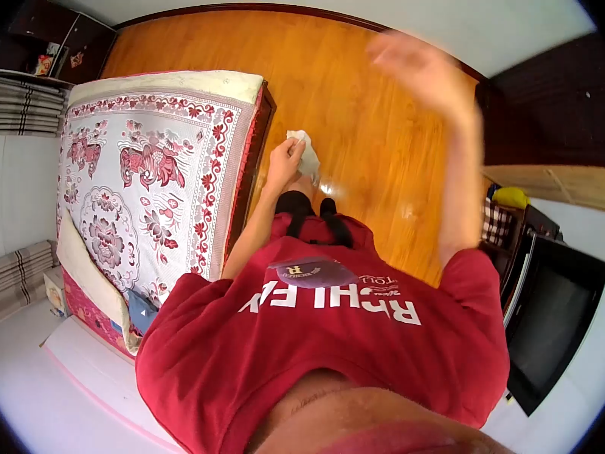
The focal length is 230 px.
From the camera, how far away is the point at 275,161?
19.86 inches

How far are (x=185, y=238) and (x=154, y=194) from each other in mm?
279

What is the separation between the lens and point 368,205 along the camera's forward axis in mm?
1387

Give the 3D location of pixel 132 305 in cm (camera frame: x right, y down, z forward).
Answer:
(-96.0, 45.3, 99.7)

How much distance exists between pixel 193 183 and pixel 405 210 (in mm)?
1234

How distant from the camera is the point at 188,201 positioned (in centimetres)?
99.5

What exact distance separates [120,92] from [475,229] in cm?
154.1

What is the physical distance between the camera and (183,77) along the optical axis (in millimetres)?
819

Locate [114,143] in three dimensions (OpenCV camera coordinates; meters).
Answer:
(-1.030, -0.451, 0.896)

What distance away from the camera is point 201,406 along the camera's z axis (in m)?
0.14

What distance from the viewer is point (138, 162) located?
94.5cm

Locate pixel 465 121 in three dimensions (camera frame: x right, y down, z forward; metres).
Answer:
(0.206, -0.131, 0.215)

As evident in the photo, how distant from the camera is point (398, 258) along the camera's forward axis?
1456 mm

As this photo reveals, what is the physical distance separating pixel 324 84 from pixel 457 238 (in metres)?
1.27

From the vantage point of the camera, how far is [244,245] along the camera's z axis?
0.45 m

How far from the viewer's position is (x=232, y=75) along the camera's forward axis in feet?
2.73
